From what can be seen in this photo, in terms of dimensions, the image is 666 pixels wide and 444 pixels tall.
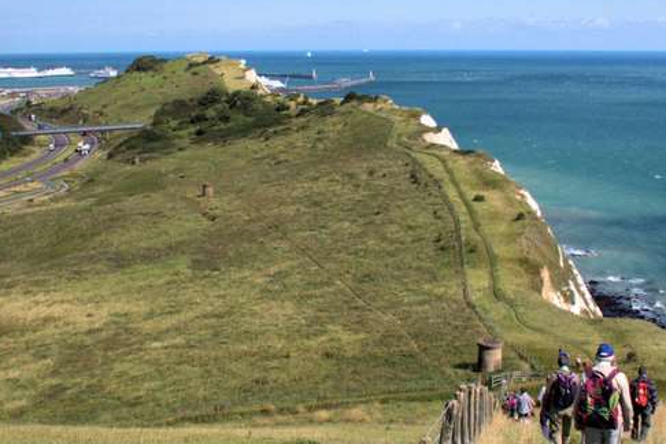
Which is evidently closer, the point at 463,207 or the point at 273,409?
the point at 273,409

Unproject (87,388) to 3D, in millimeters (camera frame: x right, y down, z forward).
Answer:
(-10308, 6986, 35986)

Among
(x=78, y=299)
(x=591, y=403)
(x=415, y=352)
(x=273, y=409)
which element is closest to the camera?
(x=591, y=403)

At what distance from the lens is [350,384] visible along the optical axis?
35416 mm

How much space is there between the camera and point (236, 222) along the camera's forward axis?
6863cm

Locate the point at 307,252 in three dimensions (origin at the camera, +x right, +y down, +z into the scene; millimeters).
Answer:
(-1737, 2083, 58568)

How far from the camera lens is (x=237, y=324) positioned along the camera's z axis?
44.8 metres

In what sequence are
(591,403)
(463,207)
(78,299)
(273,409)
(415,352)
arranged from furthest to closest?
(463,207)
(78,299)
(415,352)
(273,409)
(591,403)

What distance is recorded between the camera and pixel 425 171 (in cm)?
7667

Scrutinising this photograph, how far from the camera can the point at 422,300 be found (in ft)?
152

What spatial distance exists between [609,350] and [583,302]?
4408 centimetres

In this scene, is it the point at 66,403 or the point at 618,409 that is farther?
the point at 66,403

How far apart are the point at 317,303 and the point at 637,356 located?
1730 cm

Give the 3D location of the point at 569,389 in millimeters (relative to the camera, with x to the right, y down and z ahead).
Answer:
(4415, 3159, 16759)

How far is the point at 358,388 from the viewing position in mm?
34873

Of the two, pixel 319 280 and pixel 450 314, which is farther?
pixel 319 280

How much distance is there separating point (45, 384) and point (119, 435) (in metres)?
14.5

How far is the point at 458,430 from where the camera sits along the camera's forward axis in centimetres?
1314

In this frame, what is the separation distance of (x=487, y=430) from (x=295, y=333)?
80.7ft

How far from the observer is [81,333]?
44638mm

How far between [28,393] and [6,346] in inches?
327

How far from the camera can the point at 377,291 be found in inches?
1933

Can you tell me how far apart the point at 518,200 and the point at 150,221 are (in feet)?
96.2
